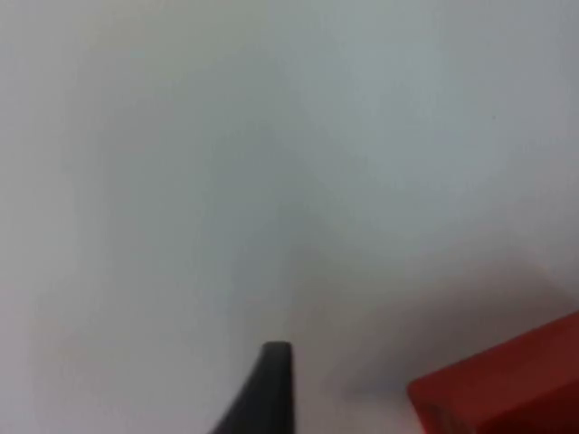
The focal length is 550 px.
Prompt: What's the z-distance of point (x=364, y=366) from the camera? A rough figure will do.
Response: 134 millimeters

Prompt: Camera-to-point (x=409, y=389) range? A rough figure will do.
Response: 133 millimeters

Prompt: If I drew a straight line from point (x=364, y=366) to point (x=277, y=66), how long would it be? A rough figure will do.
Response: 80 millimeters

